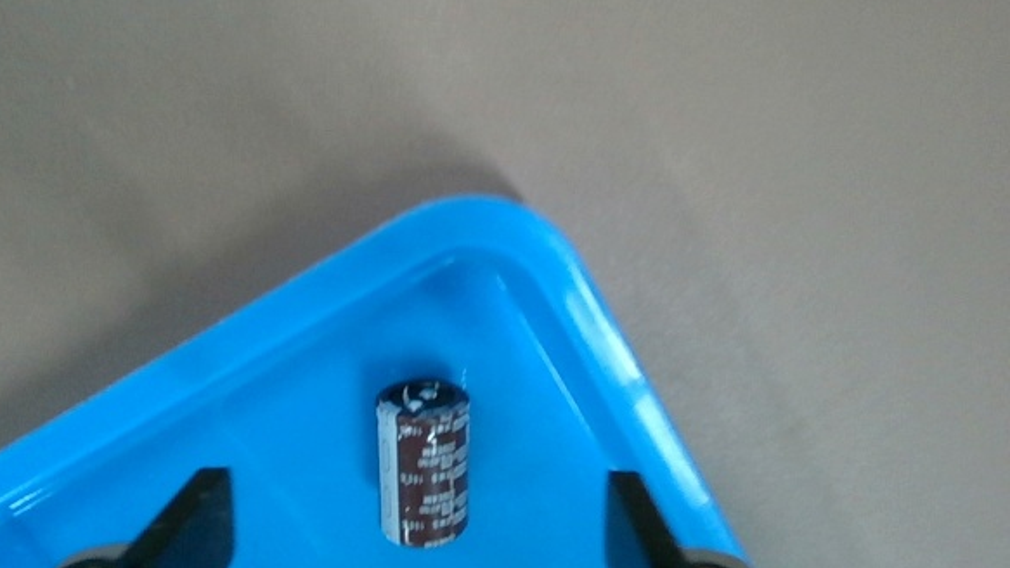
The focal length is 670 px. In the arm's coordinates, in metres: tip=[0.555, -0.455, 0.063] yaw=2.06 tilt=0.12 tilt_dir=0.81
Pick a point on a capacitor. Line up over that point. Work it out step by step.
Capacitor: pixel (423, 413)
Spot straight below the gripper: (421, 439)
Offset right in the image ≈ 0.001 m
Offset up in the image ≈ 0.008 m
Image right, in the arm's axes = (cos(yaw), sin(yaw)) = (cos(2.06), sin(2.06)) = (-0.470, 0.883)
Image up, in the arm's axes = (-sin(yaw), cos(yaw)) = (-0.883, -0.470)
Move = offset right × image right + offset up × image up = 0.001 × (-0.470, 0.883) + 0.008 × (-0.883, -0.470) = (-0.008, -0.003) m
Target = tip + move = (0.555, -0.455) + (-0.008, -0.003) = (0.547, -0.458) m
Distance to move = √((-0.008)² + (-0.003)²) = 0.009 m
Lined up to begin with (within 0.02 m)? 0.009 < 0.02, so yes
